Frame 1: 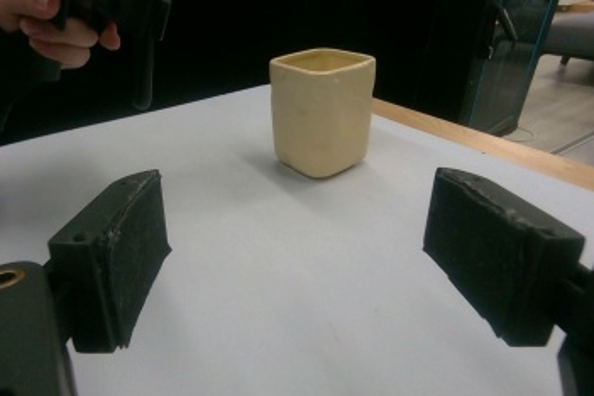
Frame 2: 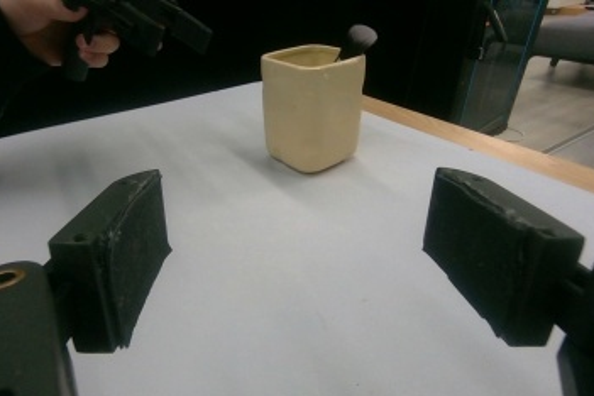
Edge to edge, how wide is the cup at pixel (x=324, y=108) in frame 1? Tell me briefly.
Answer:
Something like 10.1cm.
